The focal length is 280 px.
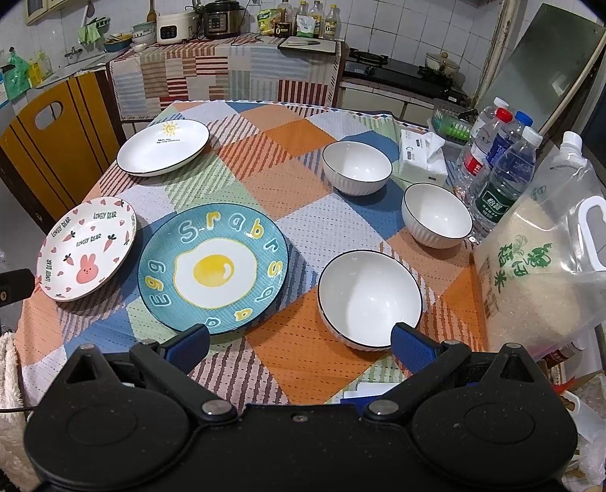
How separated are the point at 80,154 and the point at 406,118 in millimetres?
1466

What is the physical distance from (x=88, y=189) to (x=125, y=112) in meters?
1.171

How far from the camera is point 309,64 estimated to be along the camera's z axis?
1131 millimetres

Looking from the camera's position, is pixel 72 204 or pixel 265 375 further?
pixel 72 204

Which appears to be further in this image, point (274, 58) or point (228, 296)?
point (274, 58)

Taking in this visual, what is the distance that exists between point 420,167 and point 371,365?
376 mm

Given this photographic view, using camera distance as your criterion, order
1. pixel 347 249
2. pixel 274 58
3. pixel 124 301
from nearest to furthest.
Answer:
1. pixel 124 301
2. pixel 347 249
3. pixel 274 58

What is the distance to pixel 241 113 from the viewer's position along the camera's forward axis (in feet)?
2.079

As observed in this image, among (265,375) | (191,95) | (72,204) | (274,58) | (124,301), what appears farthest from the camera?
(191,95)

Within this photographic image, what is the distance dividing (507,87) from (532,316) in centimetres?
113.6

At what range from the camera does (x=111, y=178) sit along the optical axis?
0.475 m

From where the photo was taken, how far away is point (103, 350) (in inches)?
11.38

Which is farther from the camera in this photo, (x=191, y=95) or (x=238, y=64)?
(x=191, y=95)

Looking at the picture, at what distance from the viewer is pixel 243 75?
1201mm

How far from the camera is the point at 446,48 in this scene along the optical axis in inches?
47.00

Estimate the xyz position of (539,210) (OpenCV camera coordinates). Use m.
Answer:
(0.307, -0.069, 0.260)

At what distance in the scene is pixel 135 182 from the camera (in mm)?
468

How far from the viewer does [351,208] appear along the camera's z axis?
46.1 cm

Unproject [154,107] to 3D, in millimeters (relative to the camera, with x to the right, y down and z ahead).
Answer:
(-871, -940, 1348)

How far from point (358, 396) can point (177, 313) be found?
235 mm

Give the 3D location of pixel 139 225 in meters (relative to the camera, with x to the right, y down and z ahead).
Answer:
(-0.263, -0.062, 0.409)

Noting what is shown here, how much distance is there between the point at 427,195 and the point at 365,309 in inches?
9.05

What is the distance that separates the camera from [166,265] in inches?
14.25
